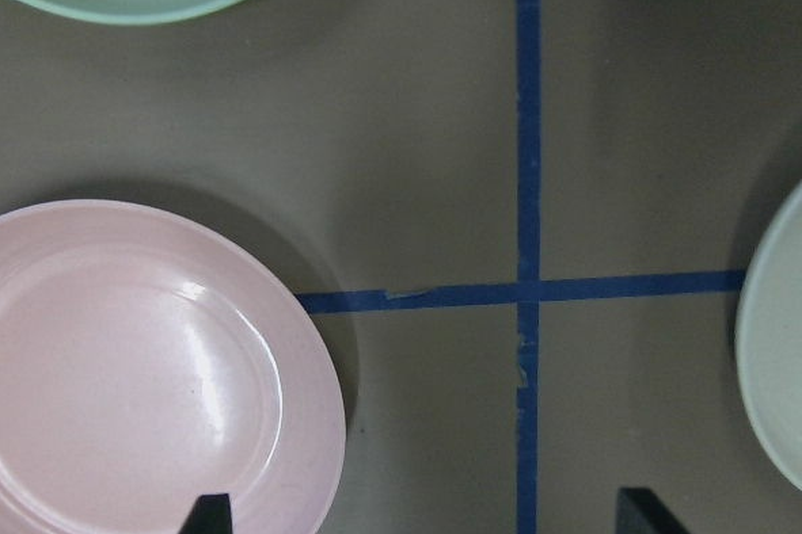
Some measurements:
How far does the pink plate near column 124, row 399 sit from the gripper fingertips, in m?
I'd put it at 0.169 metres.
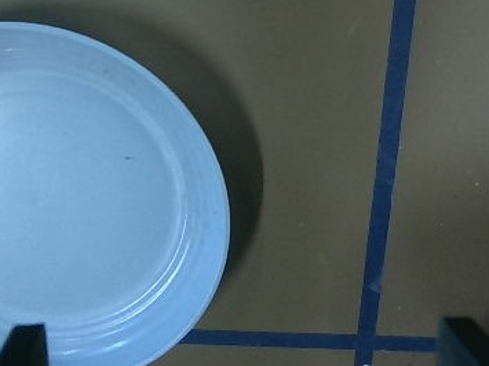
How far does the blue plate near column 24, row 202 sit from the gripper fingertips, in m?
I'd put it at 0.201 metres.
